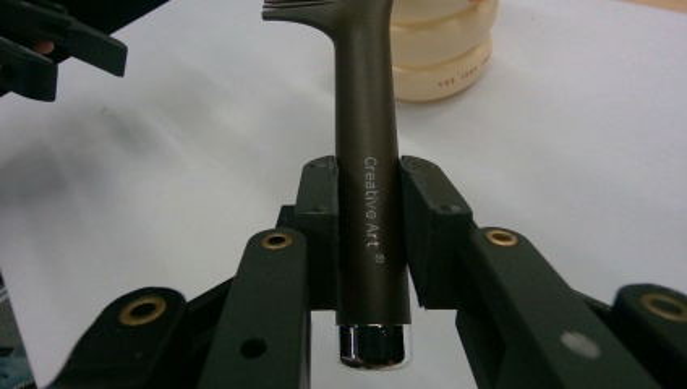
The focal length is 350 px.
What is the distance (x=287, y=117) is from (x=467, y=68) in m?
0.15

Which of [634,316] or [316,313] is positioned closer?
[634,316]

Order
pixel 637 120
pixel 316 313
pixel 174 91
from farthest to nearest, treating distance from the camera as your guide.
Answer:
1. pixel 174 91
2. pixel 637 120
3. pixel 316 313

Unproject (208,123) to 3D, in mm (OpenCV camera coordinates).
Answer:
(-121, -63, 315)

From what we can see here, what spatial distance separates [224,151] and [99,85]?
8.60 inches

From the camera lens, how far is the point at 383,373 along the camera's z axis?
0.572 ft

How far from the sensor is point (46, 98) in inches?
7.72

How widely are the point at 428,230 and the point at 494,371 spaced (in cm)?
2.8

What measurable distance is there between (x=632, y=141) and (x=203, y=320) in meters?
0.26

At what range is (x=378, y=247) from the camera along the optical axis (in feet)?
0.28

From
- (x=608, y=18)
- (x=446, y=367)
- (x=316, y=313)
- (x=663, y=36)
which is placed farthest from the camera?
(x=608, y=18)

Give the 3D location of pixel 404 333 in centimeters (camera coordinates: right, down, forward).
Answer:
(1.4, 3.2, 8.2)

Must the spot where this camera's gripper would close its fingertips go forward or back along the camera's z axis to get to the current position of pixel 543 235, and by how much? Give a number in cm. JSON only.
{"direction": "forward", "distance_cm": 8.4}

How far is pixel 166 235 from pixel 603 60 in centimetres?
34.8

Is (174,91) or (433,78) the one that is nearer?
(433,78)

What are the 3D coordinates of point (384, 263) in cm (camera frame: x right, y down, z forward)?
(1.0, 1.7, 8.5)

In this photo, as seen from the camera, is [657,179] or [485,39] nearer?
[657,179]

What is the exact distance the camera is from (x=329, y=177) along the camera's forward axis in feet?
0.28

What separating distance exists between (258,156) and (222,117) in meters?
0.07

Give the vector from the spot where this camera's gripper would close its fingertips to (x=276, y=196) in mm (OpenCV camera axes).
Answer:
(-56, -5, 139)

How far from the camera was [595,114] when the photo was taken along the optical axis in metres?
0.24

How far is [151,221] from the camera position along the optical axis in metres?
0.26

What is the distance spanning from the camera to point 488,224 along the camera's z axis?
0.21m

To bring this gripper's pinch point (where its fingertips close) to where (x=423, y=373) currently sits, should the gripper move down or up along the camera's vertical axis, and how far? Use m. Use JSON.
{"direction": "down", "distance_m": 0.081}

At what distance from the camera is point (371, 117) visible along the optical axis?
0.09 metres

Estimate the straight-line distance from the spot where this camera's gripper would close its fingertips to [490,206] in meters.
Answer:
0.13

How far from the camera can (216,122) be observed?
314mm
